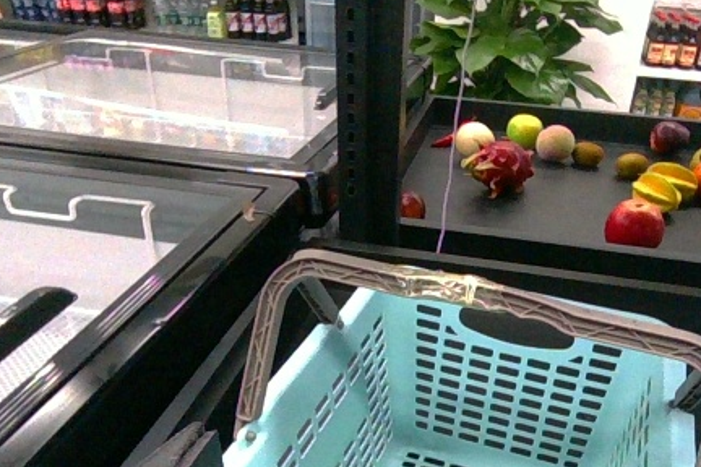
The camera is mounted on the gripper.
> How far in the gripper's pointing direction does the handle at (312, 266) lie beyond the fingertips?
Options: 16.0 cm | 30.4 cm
30.4 cm
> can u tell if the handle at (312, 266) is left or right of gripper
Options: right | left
left
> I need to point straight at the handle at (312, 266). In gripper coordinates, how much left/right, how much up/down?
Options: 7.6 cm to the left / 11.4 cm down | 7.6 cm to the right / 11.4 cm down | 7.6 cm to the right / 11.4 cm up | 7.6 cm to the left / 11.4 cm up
7.6 cm to the left / 11.4 cm down
